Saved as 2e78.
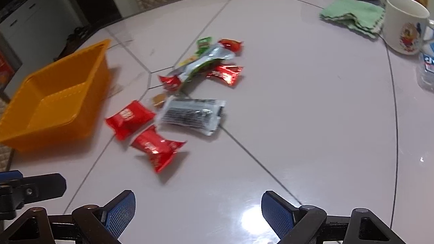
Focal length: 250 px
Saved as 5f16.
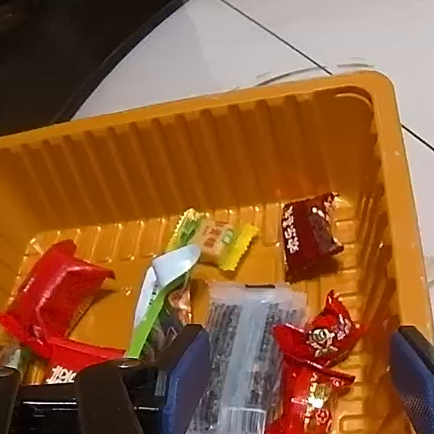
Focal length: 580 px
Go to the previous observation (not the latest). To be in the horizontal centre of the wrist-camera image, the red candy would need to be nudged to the right.
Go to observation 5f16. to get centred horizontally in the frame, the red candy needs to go left.
